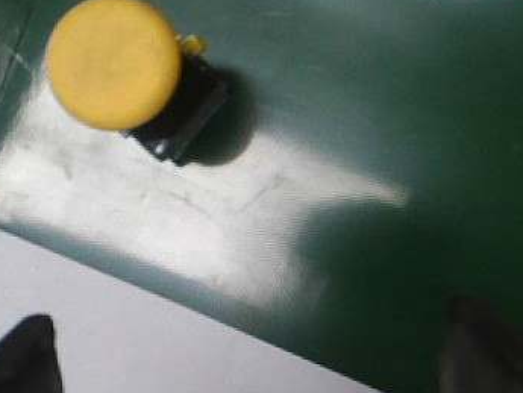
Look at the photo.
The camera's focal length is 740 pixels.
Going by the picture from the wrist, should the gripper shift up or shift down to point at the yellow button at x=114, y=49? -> up
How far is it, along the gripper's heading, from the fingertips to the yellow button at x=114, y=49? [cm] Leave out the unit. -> 8.9
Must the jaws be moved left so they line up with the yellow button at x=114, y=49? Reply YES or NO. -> YES
